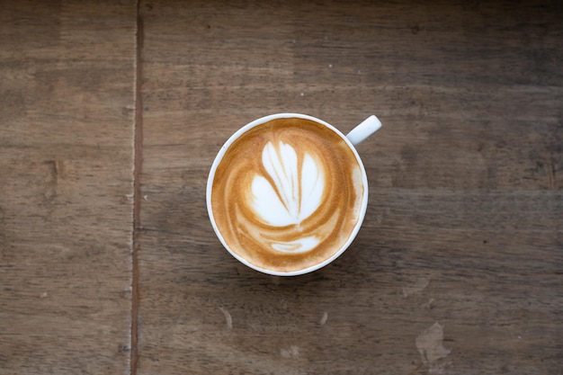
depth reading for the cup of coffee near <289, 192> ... 519 mm.
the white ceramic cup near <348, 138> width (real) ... 92 mm.
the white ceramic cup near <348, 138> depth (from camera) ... 528 mm.
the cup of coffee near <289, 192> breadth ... 95 mm.
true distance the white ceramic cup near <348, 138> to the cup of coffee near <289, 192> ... 48 mm.
